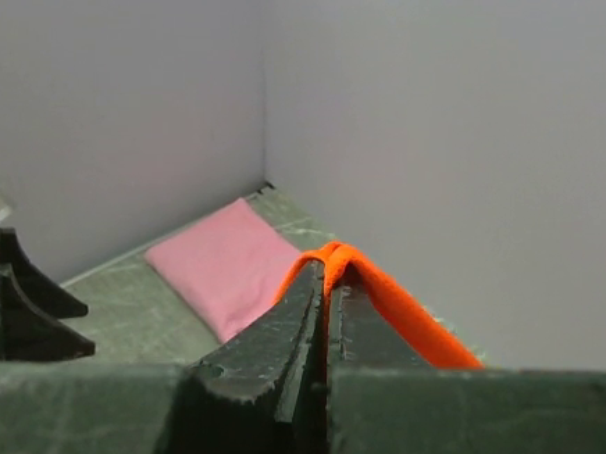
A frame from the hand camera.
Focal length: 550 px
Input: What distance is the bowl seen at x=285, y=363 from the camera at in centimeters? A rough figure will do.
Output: not in the image
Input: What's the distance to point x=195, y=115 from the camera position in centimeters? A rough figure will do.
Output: about 98 cm
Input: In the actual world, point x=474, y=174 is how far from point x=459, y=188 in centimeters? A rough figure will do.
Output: about 4 cm
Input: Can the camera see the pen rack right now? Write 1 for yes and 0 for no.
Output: 0
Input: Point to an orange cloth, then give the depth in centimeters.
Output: x=382, y=289, 14 cm
